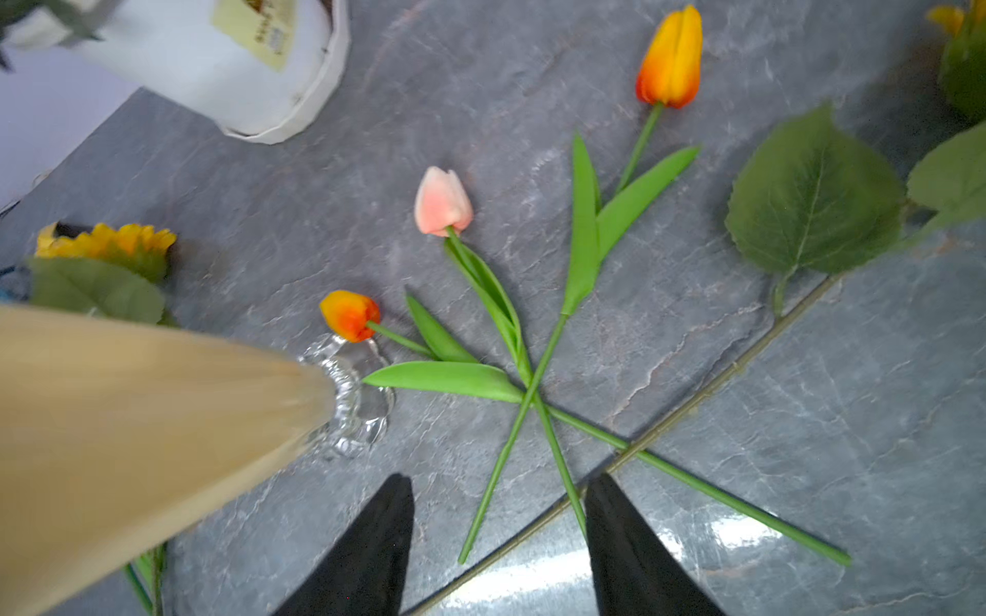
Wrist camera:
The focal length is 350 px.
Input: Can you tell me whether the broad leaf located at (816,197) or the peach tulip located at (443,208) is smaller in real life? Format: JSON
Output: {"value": "peach tulip"}
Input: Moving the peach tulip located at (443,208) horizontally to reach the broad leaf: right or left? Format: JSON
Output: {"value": "right"}
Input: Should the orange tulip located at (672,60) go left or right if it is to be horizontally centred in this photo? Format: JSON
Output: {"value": "left"}
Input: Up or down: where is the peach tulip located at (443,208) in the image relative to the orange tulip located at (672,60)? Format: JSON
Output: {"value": "down"}
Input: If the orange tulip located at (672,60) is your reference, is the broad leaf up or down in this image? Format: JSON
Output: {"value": "down"}
